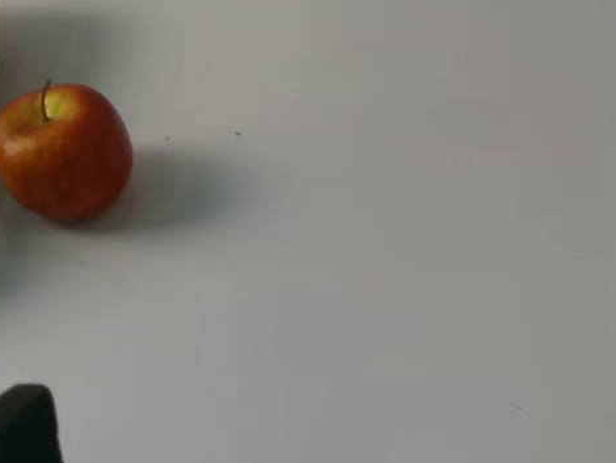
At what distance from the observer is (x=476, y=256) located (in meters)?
0.472

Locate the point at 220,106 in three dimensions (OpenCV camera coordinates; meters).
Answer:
(-0.063, -0.090, 0.577)

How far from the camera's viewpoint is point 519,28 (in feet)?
2.016

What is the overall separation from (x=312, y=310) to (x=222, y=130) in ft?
0.552

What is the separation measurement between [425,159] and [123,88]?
23.4 cm

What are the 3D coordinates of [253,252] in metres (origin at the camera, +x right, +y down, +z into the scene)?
(-0.033, 0.013, 0.485)

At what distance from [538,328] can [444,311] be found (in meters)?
0.051

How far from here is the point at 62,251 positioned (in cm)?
49.6

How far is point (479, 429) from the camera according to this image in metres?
0.402

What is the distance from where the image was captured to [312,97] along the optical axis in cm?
57.7

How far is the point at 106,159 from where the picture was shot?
49.3cm

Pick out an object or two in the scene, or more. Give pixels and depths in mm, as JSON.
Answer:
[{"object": "apple", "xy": [62, 150], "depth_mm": 476}]

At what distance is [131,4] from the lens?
67.4 cm

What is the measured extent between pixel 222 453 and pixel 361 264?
13.5 centimetres

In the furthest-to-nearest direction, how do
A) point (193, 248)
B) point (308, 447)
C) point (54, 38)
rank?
point (54, 38)
point (193, 248)
point (308, 447)

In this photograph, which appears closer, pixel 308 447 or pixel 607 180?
pixel 308 447

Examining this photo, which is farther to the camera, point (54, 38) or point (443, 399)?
point (54, 38)

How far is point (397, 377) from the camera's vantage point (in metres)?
0.424
